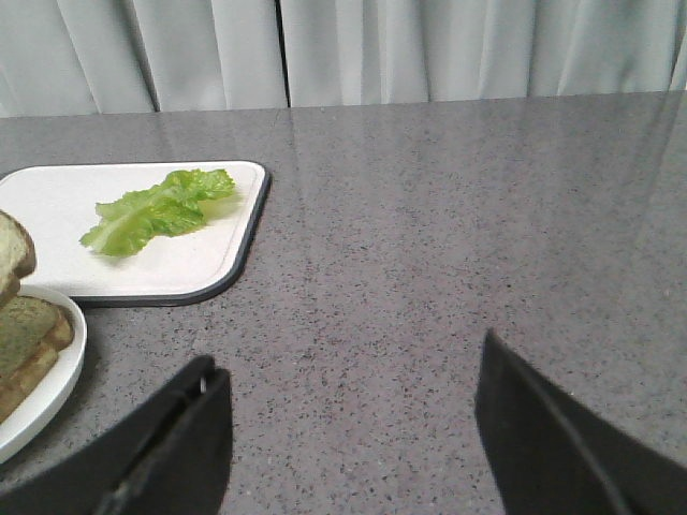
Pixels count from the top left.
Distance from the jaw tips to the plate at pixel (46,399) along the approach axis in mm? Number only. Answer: 184
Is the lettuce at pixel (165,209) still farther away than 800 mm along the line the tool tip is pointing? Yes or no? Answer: no
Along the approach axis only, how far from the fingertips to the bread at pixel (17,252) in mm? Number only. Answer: 217
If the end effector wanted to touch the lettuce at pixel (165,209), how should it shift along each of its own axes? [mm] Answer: left 170, down 73, forward 379
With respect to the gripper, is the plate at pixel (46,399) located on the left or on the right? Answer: left
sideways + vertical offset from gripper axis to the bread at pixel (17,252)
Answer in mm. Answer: left 210, down 53
